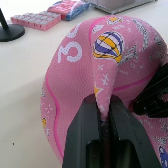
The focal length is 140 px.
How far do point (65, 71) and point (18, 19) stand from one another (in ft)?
1.47

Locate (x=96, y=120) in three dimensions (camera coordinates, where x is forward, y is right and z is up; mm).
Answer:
(63, 6, -17)

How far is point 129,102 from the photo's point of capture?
0.13 m

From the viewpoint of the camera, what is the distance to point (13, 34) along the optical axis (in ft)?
1.30

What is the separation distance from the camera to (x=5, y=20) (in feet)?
1.31

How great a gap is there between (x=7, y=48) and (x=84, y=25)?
13.26 inches

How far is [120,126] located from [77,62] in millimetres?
63

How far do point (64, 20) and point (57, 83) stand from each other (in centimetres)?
42.0

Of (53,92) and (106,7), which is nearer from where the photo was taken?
(53,92)

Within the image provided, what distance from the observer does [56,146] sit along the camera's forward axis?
0.12 m

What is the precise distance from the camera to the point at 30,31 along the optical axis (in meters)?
0.43

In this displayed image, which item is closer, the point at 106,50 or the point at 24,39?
the point at 106,50

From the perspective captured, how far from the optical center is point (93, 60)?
0.08 m

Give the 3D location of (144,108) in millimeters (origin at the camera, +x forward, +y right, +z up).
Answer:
(130, 58, -23)

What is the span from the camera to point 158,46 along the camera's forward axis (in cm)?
11.7

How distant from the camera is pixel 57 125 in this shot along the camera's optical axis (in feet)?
0.41

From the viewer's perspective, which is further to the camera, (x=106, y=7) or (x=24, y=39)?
(x=106, y=7)
